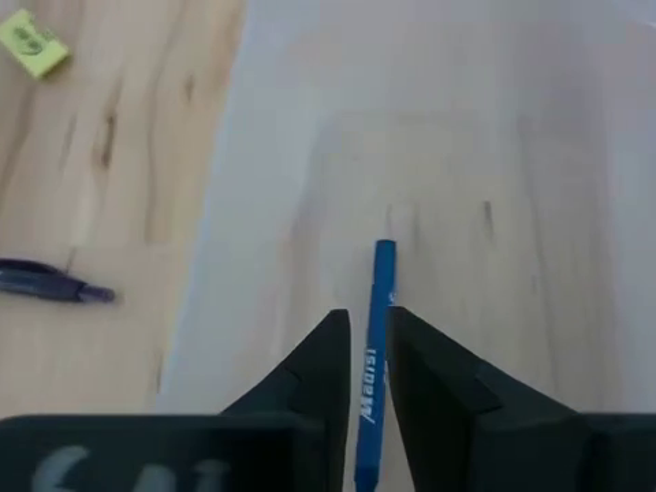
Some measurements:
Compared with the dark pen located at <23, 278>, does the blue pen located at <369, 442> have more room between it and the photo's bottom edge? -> no
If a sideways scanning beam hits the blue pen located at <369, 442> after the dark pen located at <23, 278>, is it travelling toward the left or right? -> right
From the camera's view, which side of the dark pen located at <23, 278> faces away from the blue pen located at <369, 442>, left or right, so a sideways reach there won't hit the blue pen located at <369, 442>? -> left
